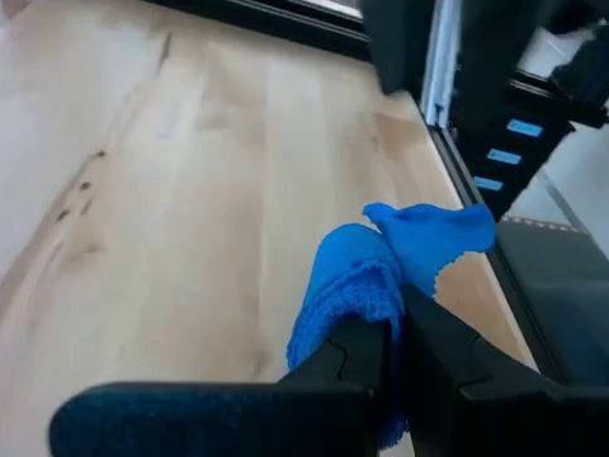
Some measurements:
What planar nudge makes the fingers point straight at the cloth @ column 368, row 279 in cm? Left by 0.5cm, up by 1.4cm
